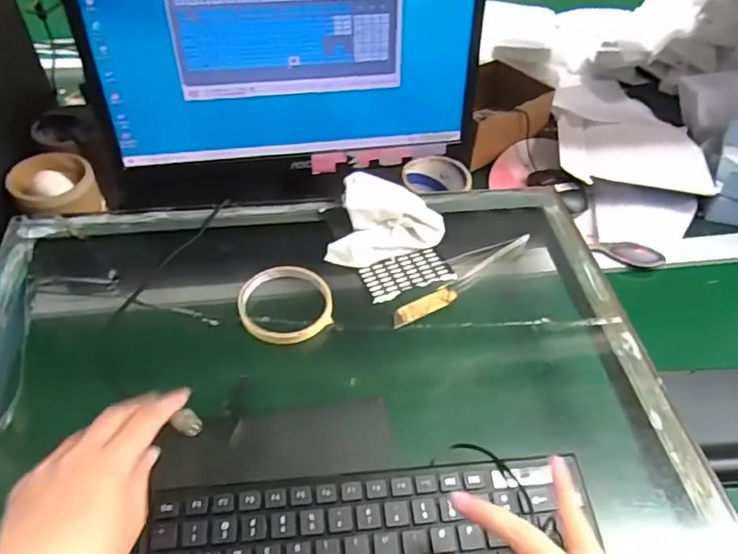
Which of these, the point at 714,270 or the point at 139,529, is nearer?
the point at 139,529

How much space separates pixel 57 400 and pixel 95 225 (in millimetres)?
204

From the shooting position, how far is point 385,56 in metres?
0.637

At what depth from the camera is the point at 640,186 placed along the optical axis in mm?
771

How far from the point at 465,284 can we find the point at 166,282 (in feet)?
0.945

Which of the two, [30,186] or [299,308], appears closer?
[299,308]

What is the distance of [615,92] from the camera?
92.7cm

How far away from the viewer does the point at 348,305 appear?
53.2cm

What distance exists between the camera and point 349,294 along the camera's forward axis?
54.0 centimetres

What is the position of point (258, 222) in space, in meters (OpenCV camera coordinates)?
(-0.119, -0.058, 0.608)

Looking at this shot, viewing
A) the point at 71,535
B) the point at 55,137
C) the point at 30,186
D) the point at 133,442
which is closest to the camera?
the point at 71,535

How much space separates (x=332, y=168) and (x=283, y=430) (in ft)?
1.093

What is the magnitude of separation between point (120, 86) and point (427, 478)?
510mm

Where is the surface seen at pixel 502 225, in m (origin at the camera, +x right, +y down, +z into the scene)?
(0.150, -0.058, 0.637)

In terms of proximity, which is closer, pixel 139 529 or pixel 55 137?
pixel 139 529

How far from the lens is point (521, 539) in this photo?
307 mm

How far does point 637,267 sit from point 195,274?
1.740 ft

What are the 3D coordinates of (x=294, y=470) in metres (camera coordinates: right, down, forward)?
(-0.070, 0.181, 0.529)

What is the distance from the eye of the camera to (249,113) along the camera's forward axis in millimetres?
680

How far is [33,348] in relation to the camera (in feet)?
1.593

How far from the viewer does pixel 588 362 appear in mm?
543

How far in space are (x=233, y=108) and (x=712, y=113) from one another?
27.15 inches

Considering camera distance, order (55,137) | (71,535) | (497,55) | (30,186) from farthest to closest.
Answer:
(497,55)
(55,137)
(30,186)
(71,535)
